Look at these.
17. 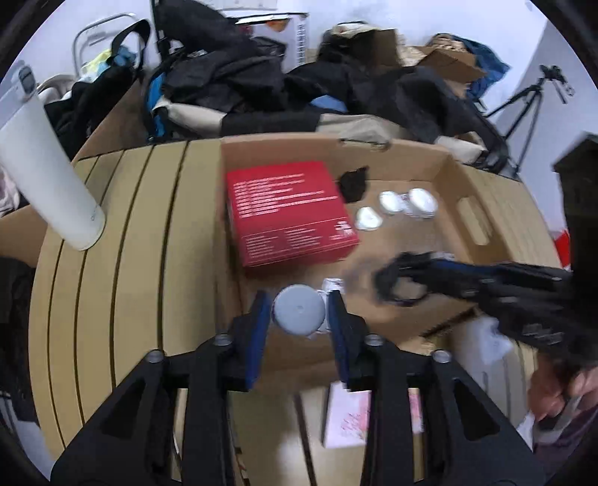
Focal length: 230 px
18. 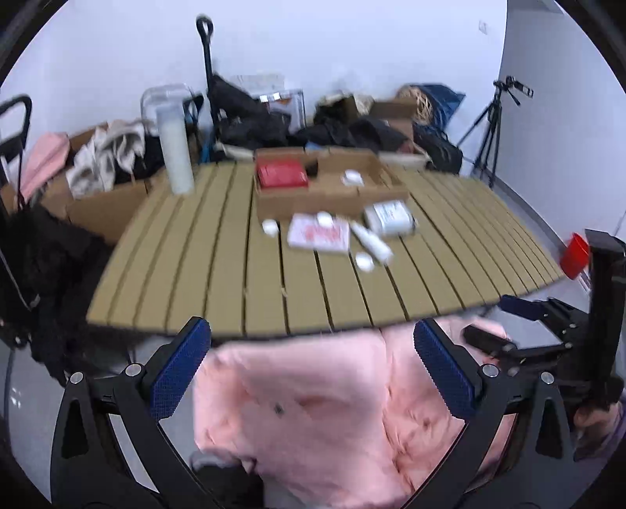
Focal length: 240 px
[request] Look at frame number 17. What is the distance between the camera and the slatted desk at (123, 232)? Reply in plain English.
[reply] About 20.6 cm from the camera.
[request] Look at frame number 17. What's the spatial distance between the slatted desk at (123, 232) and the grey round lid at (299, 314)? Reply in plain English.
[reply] About 22.5 cm.
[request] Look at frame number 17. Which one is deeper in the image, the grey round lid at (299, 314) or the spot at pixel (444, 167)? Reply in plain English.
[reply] The spot at pixel (444, 167) is further.
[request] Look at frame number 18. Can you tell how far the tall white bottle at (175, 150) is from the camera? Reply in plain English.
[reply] The depth is 43.5 cm.
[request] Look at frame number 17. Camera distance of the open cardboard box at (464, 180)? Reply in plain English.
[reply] Approximately 25.0 cm.
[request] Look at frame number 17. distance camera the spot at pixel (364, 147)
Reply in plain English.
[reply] I'd estimate 23.9 cm.
